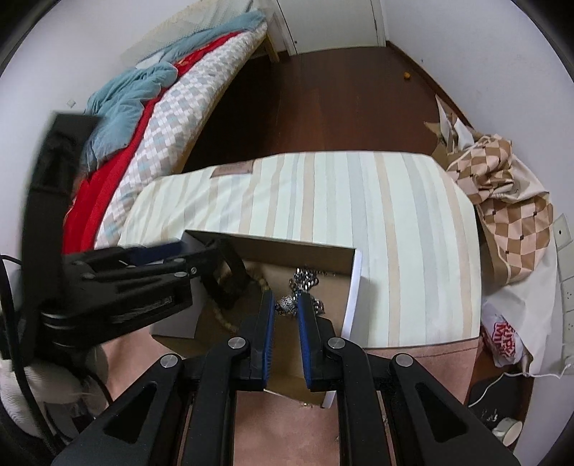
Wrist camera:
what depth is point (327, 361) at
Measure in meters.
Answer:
0.069 m.
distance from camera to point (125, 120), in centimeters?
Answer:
45.9 cm.
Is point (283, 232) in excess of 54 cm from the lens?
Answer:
No.
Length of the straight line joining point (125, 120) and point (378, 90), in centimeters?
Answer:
129.5 cm.
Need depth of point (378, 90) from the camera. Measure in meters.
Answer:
1.005 m.
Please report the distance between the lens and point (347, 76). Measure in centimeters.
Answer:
114.3 cm.
